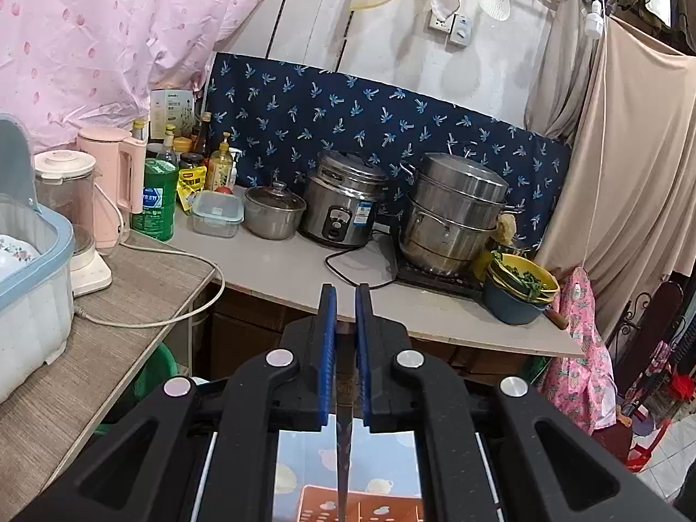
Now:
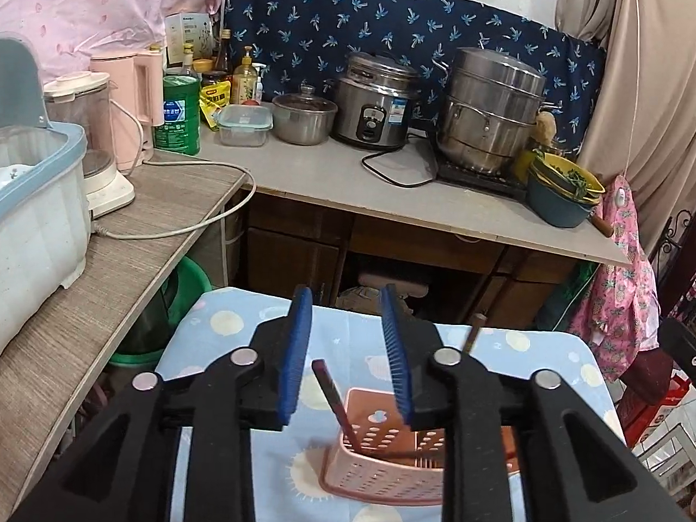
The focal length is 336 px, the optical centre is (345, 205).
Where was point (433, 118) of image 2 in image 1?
[398, 214]
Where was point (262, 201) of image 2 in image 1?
[230, 295]
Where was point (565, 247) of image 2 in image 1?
[516, 345]
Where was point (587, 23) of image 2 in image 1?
[555, 120]
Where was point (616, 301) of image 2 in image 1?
[570, 388]
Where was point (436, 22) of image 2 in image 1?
[408, 122]
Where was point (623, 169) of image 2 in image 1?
[582, 261]
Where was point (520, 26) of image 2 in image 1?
[489, 127]
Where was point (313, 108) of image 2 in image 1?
[282, 205]
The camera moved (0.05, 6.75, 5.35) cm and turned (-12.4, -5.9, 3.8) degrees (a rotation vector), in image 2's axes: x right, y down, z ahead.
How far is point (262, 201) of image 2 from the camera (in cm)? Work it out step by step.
Match in image 1: (230, 295)
Lens distortion: too large to triangulate
Estimated depth ≈ 84.0 cm
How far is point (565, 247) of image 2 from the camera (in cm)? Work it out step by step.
Match in image 1: (516, 345)
Lens distortion: too large to triangulate
Estimated depth ≈ 71.0 cm
